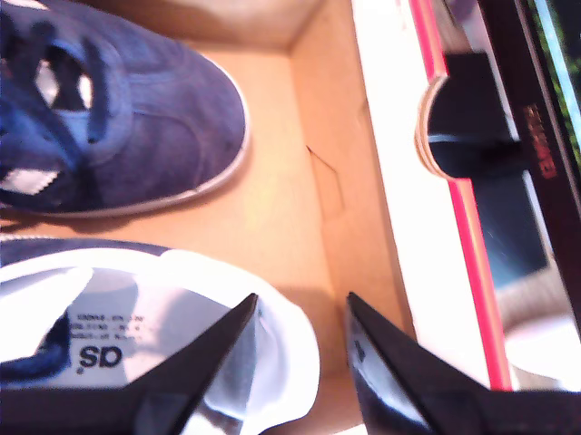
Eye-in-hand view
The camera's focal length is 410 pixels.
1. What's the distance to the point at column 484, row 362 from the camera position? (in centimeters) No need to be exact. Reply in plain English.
From where the picture was taken, the point at column 484, row 362 is about 15cm away.
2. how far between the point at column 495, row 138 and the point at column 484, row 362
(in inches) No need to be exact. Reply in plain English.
Taking depth into account, the point at column 495, row 138 and the point at column 484, row 362 are 4in apart.
